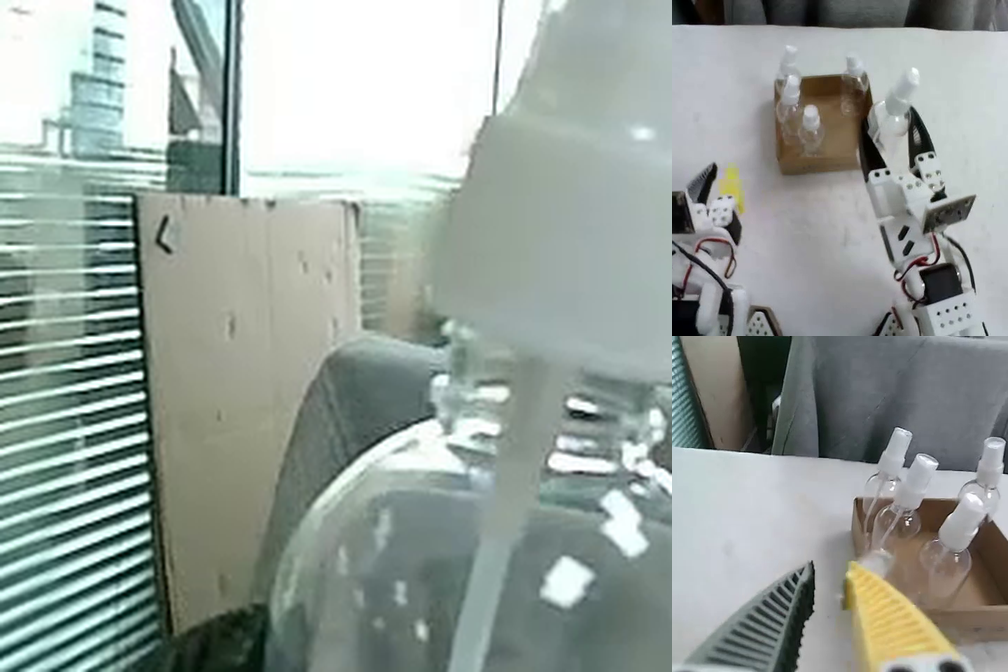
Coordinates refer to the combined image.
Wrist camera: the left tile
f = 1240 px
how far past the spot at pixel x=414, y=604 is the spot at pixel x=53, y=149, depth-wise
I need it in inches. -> 50.9 inches
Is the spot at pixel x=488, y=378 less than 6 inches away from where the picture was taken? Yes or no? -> yes
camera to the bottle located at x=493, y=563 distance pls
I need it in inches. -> 4.3 inches
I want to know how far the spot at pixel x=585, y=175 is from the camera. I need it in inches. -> 3.9 inches
